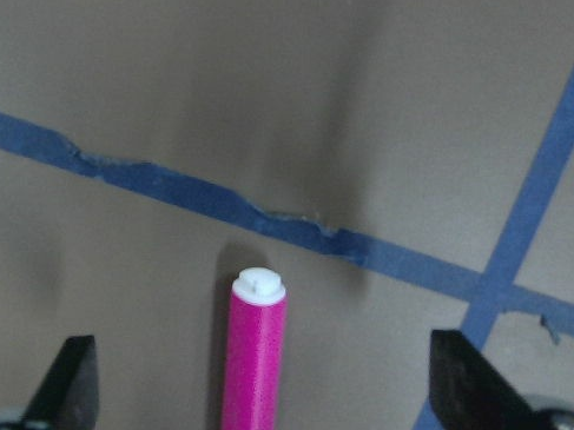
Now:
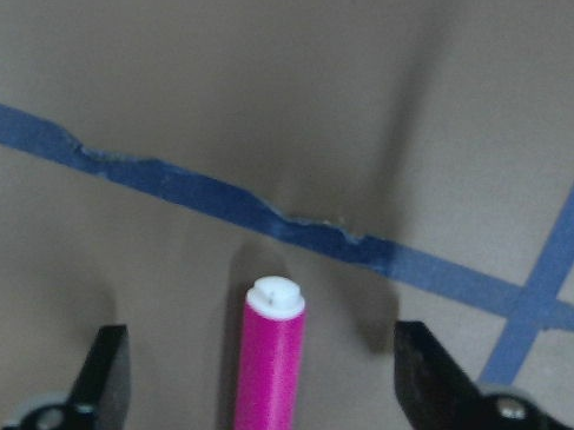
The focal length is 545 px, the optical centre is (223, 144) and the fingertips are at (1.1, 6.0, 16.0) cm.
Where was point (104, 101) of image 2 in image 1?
[100, 111]
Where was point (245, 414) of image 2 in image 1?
[233, 396]
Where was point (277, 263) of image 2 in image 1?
[260, 255]
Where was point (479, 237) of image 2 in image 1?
[441, 229]
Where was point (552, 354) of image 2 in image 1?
[511, 334]
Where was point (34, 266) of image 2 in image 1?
[35, 264]
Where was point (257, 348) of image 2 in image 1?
[244, 333]
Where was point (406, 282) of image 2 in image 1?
[377, 270]
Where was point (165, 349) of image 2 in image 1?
[157, 337]
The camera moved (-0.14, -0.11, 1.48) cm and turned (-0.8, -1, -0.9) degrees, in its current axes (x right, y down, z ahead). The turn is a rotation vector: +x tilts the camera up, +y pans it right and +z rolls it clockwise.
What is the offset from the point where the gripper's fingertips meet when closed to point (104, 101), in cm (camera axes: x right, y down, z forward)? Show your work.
In image 1: (100, 111)
Lens distortion: small
With the camera's turn undone = (100, 111) rotated by (0.8, 1, 0.9) degrees = (110, 102)
Disparity in x = 110 - 104 = 6 px, too small to triangulate
Estimated depth ≈ 14.0 cm
Right of the camera = (x - centre x) · depth / focal length = (104 - 223) · 14.0 / 545 = -3.1 cm
Down from the camera = (y - centre y) · depth / focal length = (101 - 144) · 14.0 / 545 = -1.1 cm
Offset = (right, down, depth) - fingertips = (-3.1, -1.1, 14.0) - (1.1, 6.0, 16.0) = (-4.2, -7.1, -2.0) cm
Between the fingers? no
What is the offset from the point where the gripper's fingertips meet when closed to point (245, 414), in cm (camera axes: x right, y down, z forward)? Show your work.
In image 1: (233, 396)
Lens distortion: small
With the camera's turn undone = (233, 396) rotated by (0.8, 1, 0.9) degrees = (239, 387)
Disparity in y = 387 - 414 = -27 px
Pixels from centre = 387 - 144 = 243 px
Depth = (focal length · move down - pixels from centre · move ahead) / disparity = (545 · (-0.11) - 243 · 1.48) / (-27) = (-59.95 - 359.64) / (-27) = -419.59 / (-27) = 15.5 cm
Right of the camera = (x - centre x) · depth / focal length = (245 - 223) · 15.5 / 545 = 0.6 cm
Down from the camera = (y - centre y) · depth / focal length = (414 - 144) · 15.5 / 545 = 7.7 cm
Offset = (right, down, depth) - fingertips = (0.6, 7.7, 15.5) - (1.1, 6.0, 16.0) = (-0.5, 1.7, -0.5) cm
Between the fingers? maybe
